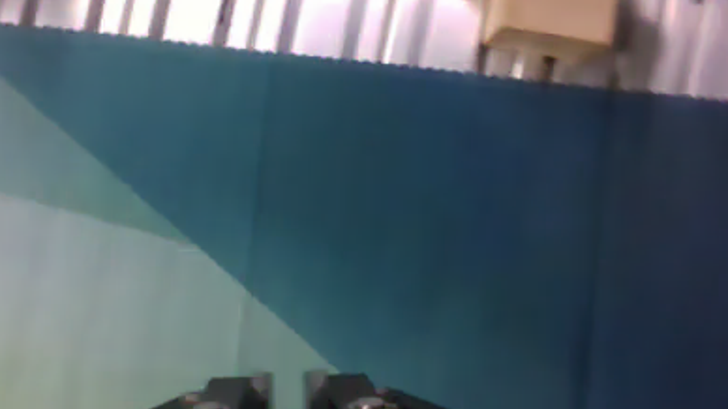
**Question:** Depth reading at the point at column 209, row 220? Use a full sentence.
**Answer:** Seen from the camera, the point at column 209, row 220 lies at a depth of 0.483 meters.

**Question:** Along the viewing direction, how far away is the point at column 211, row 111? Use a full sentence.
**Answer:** The point at column 211, row 111 sits 0.481 meters from the camera.

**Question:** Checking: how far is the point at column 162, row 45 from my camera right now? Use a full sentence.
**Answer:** From where the picture was taken, the point at column 162, row 45 is about 0.478 meters away.

